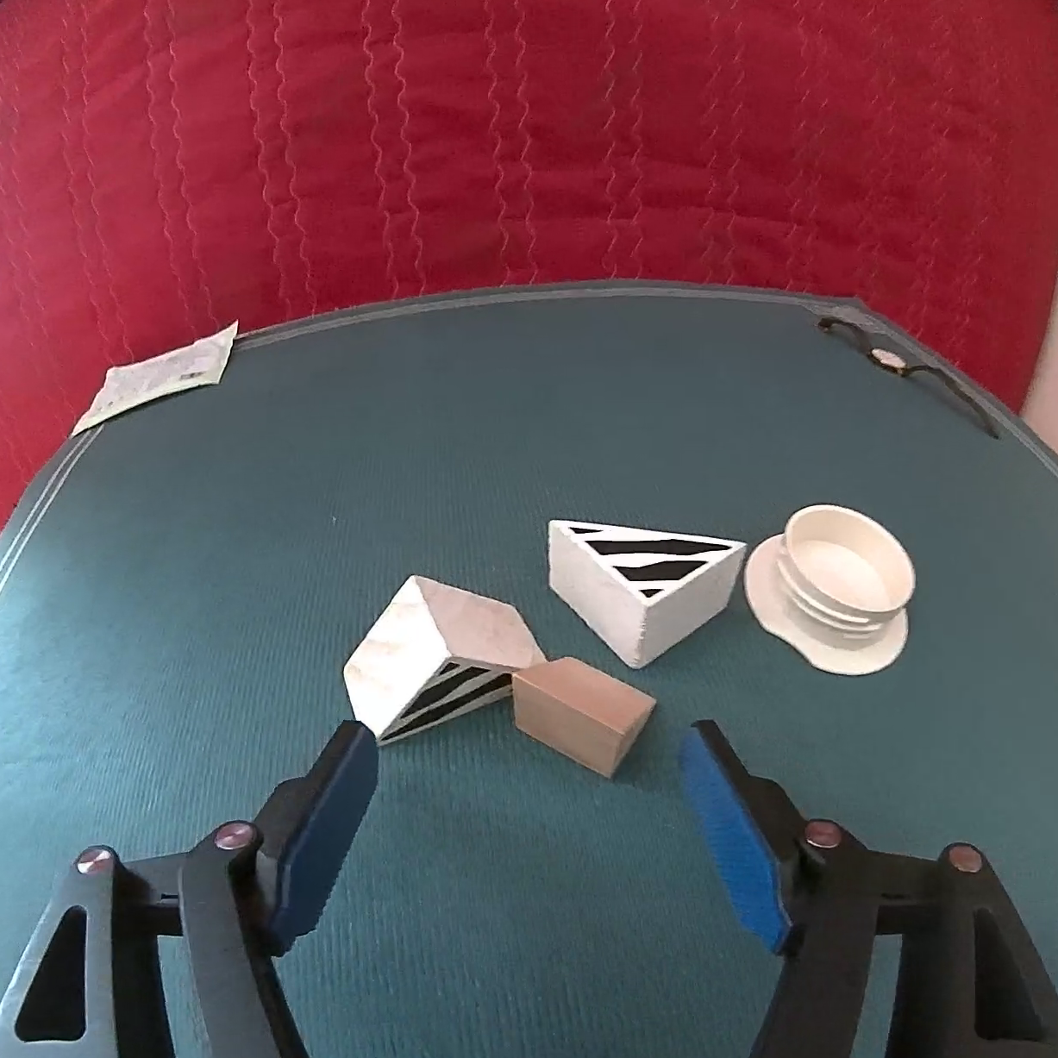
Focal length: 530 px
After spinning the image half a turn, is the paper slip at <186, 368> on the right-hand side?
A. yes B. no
A.
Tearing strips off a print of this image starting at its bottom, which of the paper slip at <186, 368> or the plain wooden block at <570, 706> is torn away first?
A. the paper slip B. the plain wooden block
B.
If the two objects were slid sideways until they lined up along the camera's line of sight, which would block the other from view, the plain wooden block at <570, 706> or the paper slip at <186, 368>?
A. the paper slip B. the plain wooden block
B.
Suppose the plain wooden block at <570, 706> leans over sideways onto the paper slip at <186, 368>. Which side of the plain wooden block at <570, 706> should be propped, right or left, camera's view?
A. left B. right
A.
